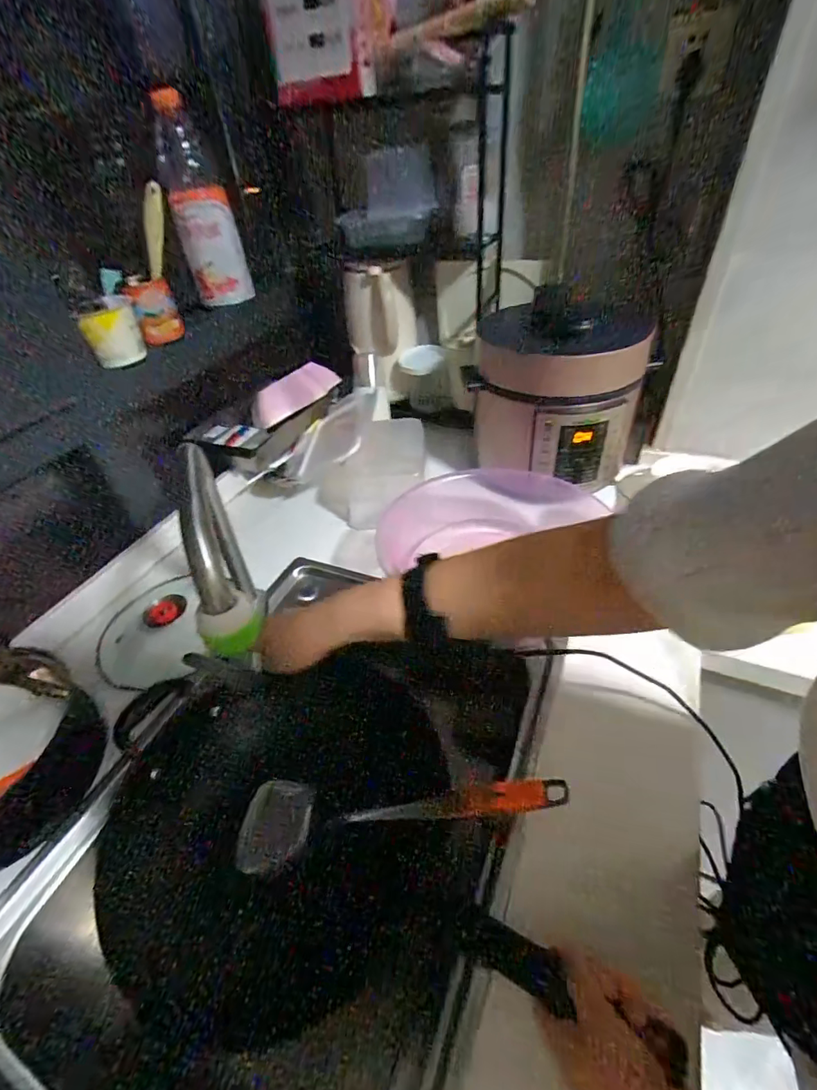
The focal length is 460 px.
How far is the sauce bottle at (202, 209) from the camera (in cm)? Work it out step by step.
Opposite edges: (161, 85), (233, 305)
True size ≈ 37.4 cm
Apparent size = √((233 - 161)² + (305 - 85)²) = 231 px
Depth = focal length × true size / apparent size = 460 × 37.4 / 231 = 74.5 cm
